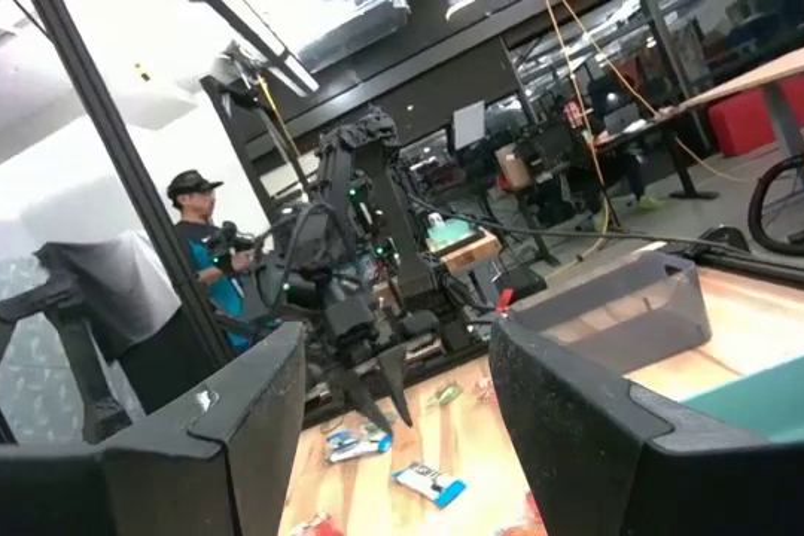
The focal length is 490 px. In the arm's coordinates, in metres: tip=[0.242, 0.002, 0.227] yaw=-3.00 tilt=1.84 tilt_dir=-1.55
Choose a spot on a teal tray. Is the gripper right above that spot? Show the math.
Teal tray: pixel (782, 402)
Going straight down, the gripper lands: below the picture
Gap right in the picture ~ 0.221 m
Gap up in the picture ~ 0.226 m
Picture right, in the arm's axes = (cos(yaw), sin(yaw)) = (cos(-3.00), sin(-3.00)) = (-0.990, -0.141)
Picture up, in the arm's axes = (-sin(yaw), cos(yaw)) = (0.141, -0.990)
Move = gap right * picture right + gap up * picture up = 0.221 * (-0.990, -0.141) + 0.226 * (0.141, -0.990) = (-0.187, -0.255) m
New position = tip + move = (0.242, 0.002) + (-0.187, -0.255) = (0.055, -0.253) m
Length of the move = sqrt((-0.187)**2 + (-0.255)**2) = 0.316 m
Lined up (within 0.02 m)? 0.316 >= 0.02, so no
